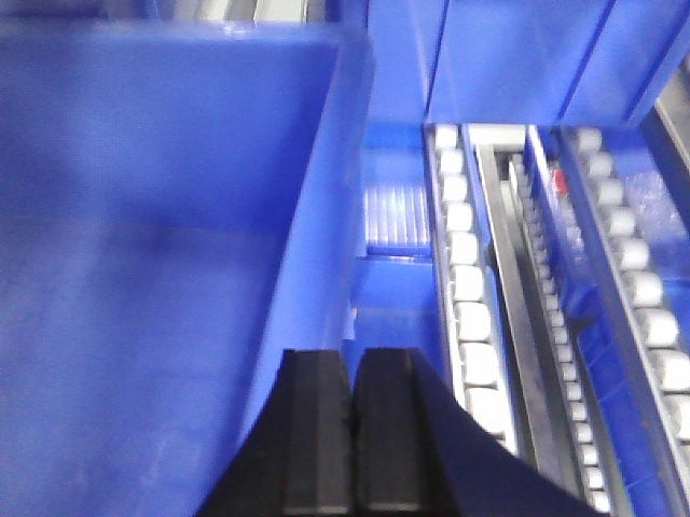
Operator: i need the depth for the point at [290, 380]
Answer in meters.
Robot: 0.104 m
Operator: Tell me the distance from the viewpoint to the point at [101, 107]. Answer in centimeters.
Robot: 33.0 cm
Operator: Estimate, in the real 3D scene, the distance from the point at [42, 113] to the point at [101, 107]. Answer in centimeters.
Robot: 4.6 cm
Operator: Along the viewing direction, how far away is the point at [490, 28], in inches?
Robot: 18.8 in
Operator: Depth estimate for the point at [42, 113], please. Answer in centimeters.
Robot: 34.4 cm
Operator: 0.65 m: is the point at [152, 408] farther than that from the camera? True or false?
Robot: false
